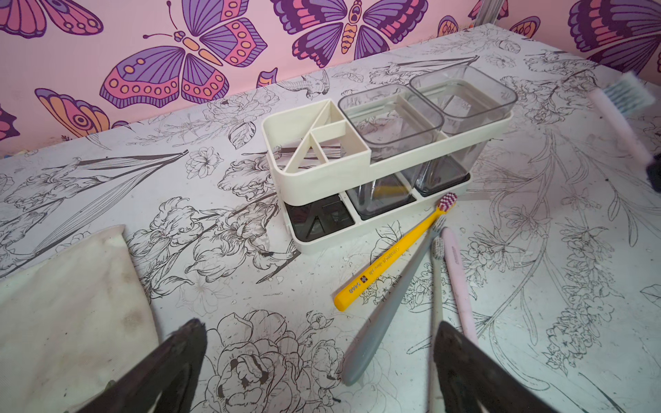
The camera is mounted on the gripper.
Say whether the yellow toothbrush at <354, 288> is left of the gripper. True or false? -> false
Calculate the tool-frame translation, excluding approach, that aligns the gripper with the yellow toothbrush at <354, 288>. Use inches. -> The gripper should go 1.3 in to the right and 3.1 in down.
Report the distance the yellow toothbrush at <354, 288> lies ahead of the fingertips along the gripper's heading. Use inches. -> The yellow toothbrush at <354, 288> is 3.9 in ahead.
